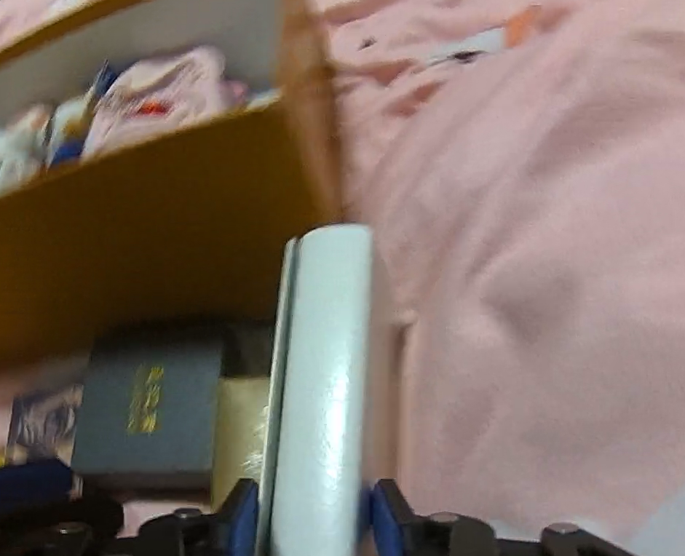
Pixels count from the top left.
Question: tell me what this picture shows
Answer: a gripper with blue fingertips is holding a shiny pale object over pink fabric, with an open brown box and some smaller items to the left.

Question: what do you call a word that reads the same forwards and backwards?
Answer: it's called a palindrome.

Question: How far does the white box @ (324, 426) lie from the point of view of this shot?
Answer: 13.1 centimeters.

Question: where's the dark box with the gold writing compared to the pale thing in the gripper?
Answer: to the left of it

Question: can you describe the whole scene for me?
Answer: a gripper at the bottom holds a glossy whitish object upright, and rumpled pink fabric fills the right side. on the left there's an open brownish-orange box with some soft-looking colourful things inside, and below it a dark box with gold markings and a few other items. the image is a bit blurry.

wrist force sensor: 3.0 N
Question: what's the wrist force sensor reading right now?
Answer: the wrist force sensor reads 3.0 N.

